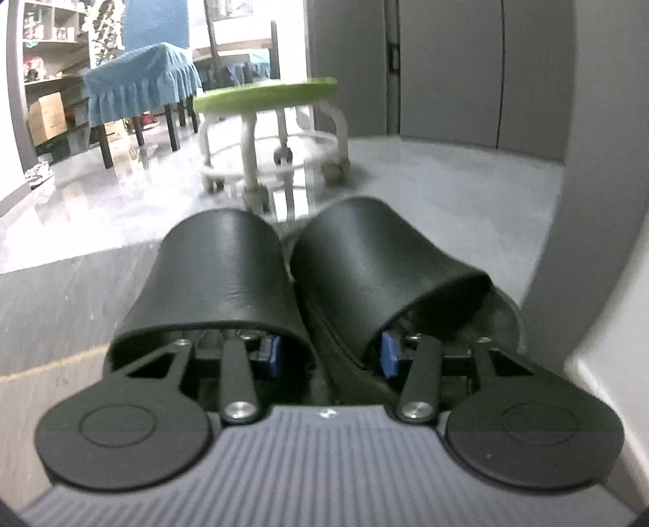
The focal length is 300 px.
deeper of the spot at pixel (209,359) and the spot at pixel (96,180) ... spot at pixel (96,180)
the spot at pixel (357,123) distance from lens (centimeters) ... 85
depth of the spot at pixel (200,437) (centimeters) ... 5
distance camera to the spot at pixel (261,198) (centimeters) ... 47
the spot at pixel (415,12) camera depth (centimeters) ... 64
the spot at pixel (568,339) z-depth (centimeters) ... 16
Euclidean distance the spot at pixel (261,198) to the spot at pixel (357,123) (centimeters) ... 53
